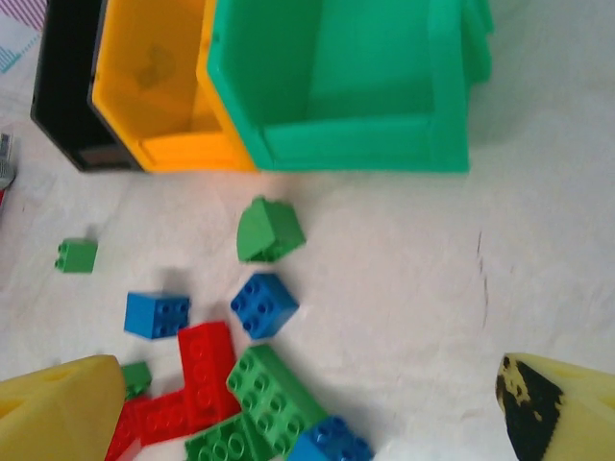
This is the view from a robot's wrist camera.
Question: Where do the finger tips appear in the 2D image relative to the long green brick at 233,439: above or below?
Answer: The finger tips appear above the long green brick at 233,439 in the 2D image.

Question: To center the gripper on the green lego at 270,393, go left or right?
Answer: Left, as far as I can tell.

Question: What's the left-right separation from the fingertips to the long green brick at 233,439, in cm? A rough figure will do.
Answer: 5 cm to the left, more or less.

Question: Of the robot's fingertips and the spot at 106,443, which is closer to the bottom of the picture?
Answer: The spot at 106,443 is nearer the bottom of the picture than the robot's fingertips.

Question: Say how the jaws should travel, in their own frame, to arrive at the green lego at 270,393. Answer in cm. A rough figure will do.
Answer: Move the gripper 2 cm to the left, 11 cm down and 9 cm forward.

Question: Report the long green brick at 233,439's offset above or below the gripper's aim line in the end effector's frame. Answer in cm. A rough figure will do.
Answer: Move 15 cm down.

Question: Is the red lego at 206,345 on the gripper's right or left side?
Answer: I'm going with left.

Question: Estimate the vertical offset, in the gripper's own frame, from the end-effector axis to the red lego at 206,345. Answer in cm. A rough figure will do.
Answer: For the arm to point straight at the red lego at 206,345, its up/down shift in gripper coordinates is 11 cm down.

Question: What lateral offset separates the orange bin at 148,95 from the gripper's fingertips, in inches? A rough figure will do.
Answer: It's 5 in to the left.

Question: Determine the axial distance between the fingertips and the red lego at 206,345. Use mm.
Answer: Something like 130 mm.

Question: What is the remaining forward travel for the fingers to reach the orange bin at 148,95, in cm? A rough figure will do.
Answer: 24 cm along the approach axis.

